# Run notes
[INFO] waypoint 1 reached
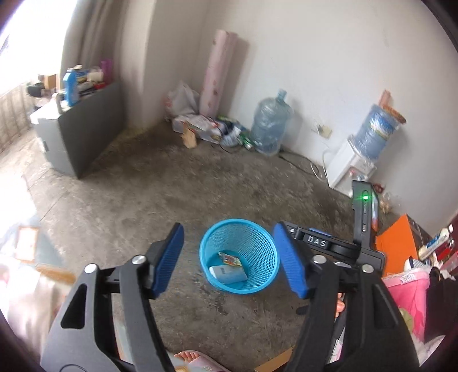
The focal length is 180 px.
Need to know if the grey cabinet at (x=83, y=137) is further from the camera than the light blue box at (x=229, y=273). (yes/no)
yes
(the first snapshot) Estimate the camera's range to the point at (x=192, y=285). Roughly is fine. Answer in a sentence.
I'd say 59 cm.
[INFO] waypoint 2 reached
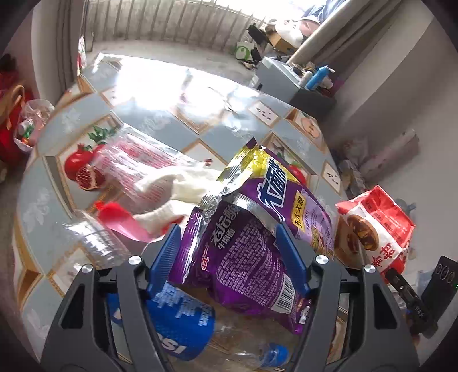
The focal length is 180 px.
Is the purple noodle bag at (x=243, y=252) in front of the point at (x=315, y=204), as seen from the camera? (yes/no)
yes
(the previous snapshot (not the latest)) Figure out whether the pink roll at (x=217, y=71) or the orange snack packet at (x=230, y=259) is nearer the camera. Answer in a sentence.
It looks like the orange snack packet is nearer.
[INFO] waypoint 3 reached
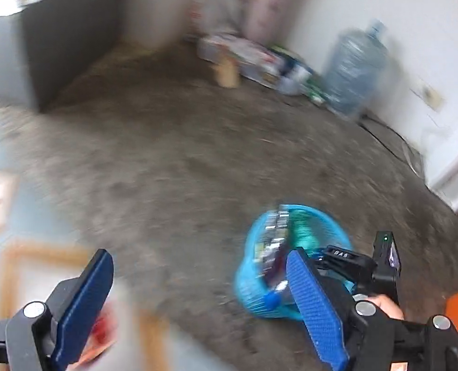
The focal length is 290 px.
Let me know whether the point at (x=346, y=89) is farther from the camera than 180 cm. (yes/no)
no
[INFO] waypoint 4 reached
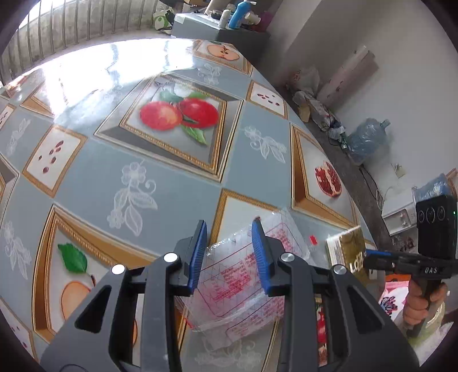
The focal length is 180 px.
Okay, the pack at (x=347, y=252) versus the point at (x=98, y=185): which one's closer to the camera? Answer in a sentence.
Pretty sure it's the point at (x=98, y=185).
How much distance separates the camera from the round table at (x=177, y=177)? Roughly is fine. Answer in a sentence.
I'd estimate 14 cm.
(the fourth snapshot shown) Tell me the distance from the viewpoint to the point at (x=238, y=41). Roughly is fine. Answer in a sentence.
That's 75 cm.
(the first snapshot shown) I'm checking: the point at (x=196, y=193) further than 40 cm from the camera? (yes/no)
yes
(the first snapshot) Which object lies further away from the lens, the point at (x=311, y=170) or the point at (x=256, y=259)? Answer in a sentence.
The point at (x=311, y=170) is the more distant one.
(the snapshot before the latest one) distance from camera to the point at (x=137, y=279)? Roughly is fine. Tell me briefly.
65 cm, roughly.
